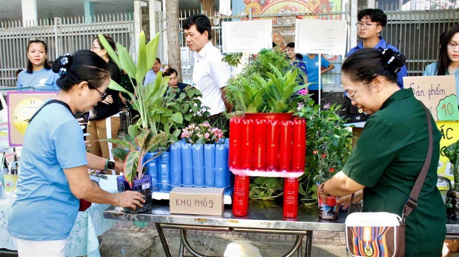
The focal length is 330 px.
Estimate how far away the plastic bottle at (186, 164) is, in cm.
206.1
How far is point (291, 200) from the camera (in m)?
1.808
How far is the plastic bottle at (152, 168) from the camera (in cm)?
210.0
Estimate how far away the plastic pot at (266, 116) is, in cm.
182.8
